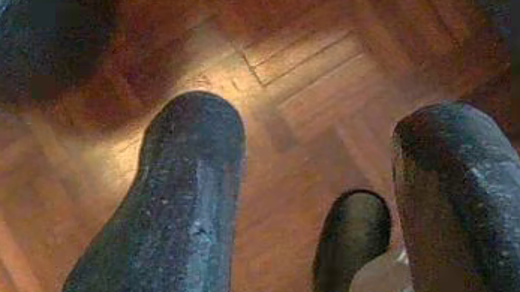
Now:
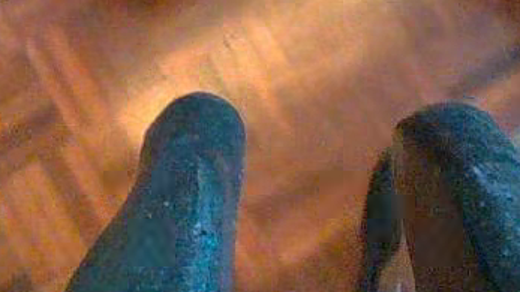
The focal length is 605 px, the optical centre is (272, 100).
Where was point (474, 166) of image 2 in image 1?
on the gripper
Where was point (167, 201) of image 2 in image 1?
on the gripper
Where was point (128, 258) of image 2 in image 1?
on the gripper
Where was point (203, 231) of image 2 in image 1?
on the gripper
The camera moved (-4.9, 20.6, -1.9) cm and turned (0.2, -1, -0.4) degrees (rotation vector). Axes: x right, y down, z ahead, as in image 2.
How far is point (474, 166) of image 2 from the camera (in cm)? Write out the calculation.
Same point in image 1: it moves with the camera, so can't triangulate
Estimated depth ≈ 7.5 cm
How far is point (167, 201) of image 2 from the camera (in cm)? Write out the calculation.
Same point in image 1: it moves with the camera, so can't triangulate
Estimated depth ≈ 6.8 cm
